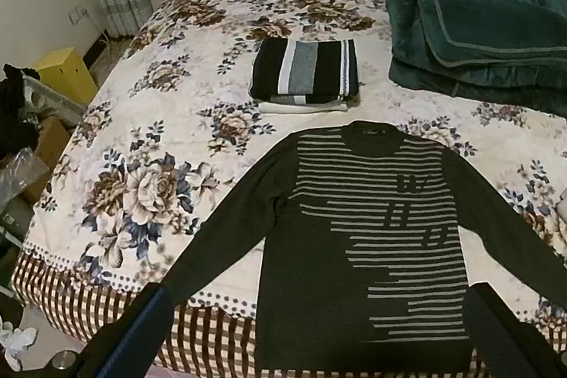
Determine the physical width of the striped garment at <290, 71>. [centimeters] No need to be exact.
Around 29 cm across.
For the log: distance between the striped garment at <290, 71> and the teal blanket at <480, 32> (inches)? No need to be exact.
Approximately 22 in.
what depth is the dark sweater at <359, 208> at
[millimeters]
789 mm, roughly.
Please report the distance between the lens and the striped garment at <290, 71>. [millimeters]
Close to 945 mm.
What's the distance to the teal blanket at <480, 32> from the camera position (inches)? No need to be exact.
Maybe 33 in.
